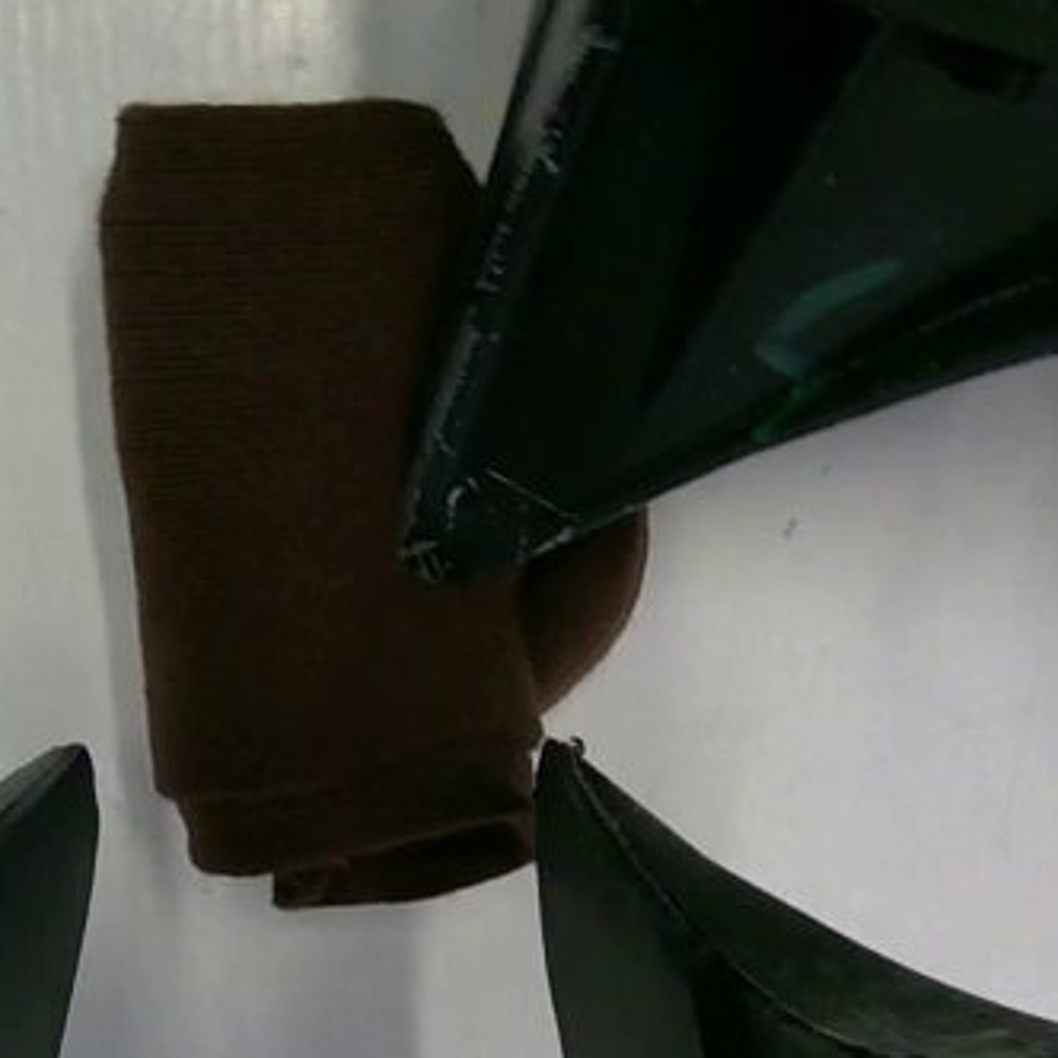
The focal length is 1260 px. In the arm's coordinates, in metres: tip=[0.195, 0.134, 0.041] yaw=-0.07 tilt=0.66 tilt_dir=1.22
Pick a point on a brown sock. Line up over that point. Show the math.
Brown sock: pixel (339, 702)
Spot straight below the gripper: (303, 766)
Error right in the image ≈ 0.005 m
Error up in the image ≈ 0.007 m
Image right, in the arm's axes = (cos(yaw), sin(yaw)) = (cos(-0.07), sin(-0.07)) = (0.998, -0.070)
Image up, in the arm's axes = (-sin(yaw), cos(yaw)) = (0.070, 0.998)
Move = error right × image right + error up × image up = 0.005 × (0.998, -0.070) + 0.007 × (0.070, 0.998) = (0.005, 0.007) m
Target = tip + move = (0.195, 0.134) + (0.005, 0.007) = (0.200, 0.141) m
Distance to move = √(0.005² + 0.007²) = 0.009 m
Lined up already (within 0.02 m)? 0.009 < 0.02, so yes
